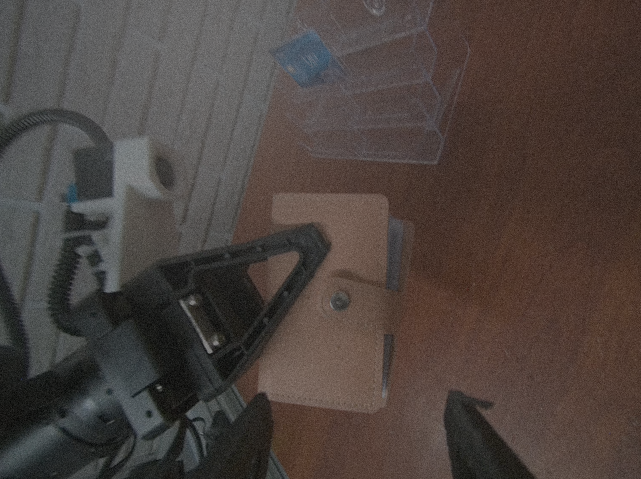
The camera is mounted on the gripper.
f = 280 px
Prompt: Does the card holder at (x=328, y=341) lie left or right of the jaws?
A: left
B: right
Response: A

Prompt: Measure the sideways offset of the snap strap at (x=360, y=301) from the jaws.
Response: Left: 0.1cm.

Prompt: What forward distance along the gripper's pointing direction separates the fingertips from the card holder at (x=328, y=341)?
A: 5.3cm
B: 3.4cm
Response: A

